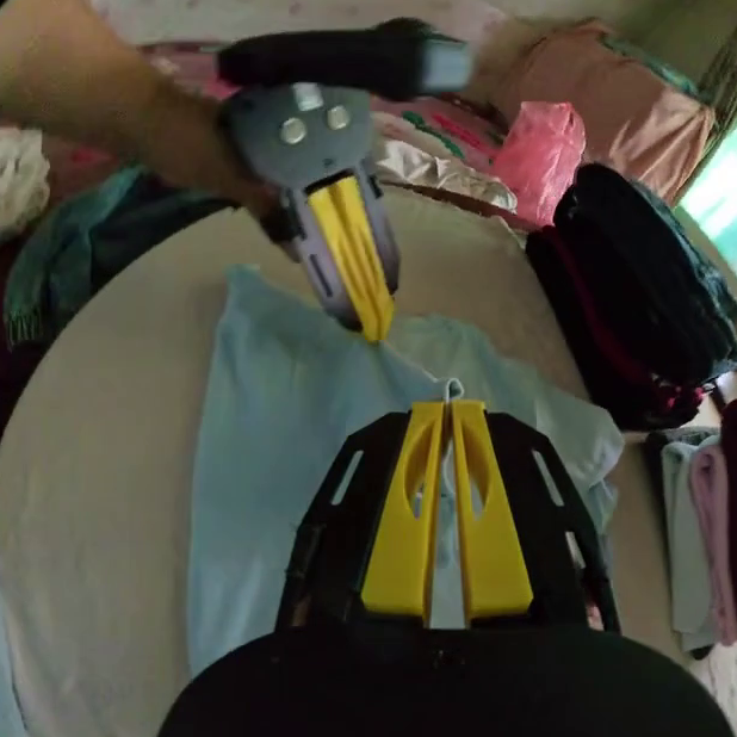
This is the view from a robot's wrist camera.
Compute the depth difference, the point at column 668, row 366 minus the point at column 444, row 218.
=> -175 millimeters
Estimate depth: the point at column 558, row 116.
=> 579 millimeters
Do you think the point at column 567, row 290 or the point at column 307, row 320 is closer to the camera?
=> The point at column 307, row 320
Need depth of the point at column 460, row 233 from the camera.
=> 451 millimeters
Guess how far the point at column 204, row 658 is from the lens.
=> 140 millimeters
